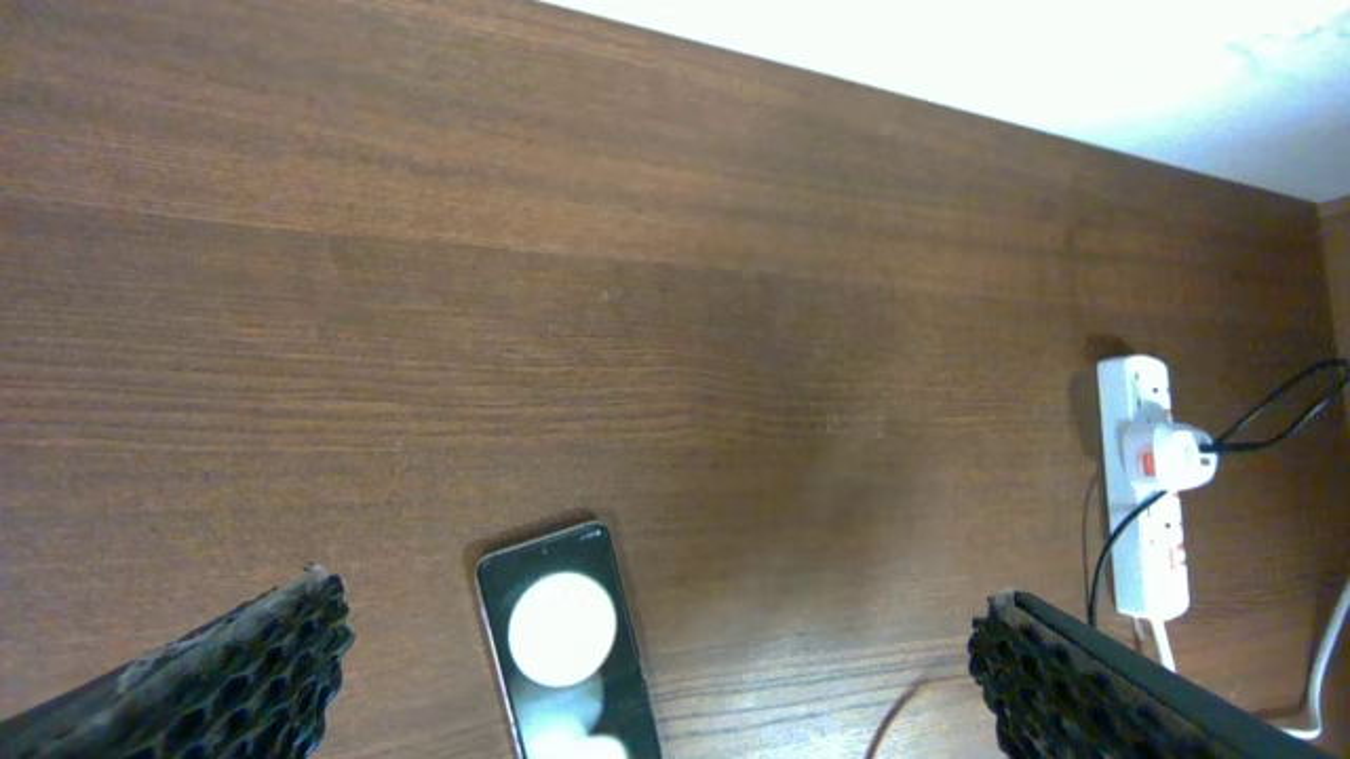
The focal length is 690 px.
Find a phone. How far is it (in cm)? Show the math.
Pixel: (551, 589)
Edges: (497, 669), (634, 637)
Size in the image = sqrt((634 - 497)**2 + (669 - 637)**2) = 141 px
Physical size ~ 7.2 cm
Distance = focal length * physical size / size in the image = 690 * 7.2 / 141 = 35.2 cm
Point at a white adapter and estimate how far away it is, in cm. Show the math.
Pixel: (1154, 460)
Edges: (1153, 360), (1170, 619)
Size in the image = sqrt((1170 - 1153)**2 + (619 - 360)**2) = 260 px
Physical size ~ 20.6 cm
Distance = focal length * physical size / size in the image = 690 * 20.6 / 260 = 54.7 cm
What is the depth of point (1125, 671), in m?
0.071
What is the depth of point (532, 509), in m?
0.355
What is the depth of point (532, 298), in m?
0.367
